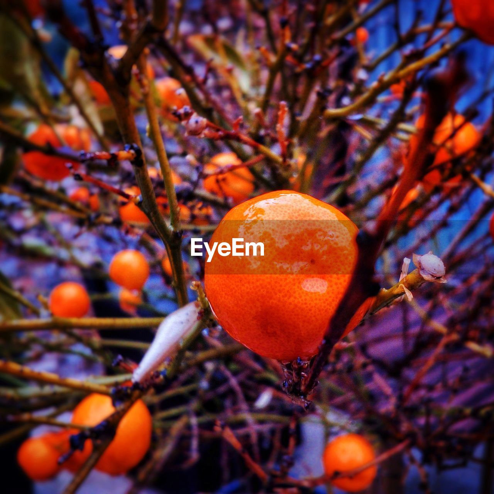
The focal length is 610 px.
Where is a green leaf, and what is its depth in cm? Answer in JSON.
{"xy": [222, 56], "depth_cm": 35.3}
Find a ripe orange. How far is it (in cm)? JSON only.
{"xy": [283, 273], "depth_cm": 14.1}
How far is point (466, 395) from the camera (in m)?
0.38
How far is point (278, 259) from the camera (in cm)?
14.2
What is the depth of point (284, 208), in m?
0.15
